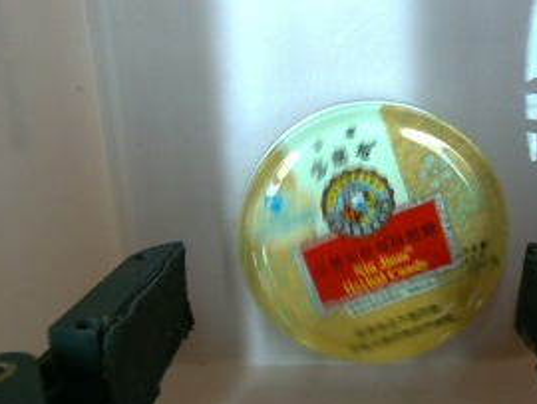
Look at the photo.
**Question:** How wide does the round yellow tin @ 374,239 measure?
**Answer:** roughly 6.9cm

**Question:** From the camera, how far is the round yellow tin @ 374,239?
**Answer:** 11.3cm, roughly.

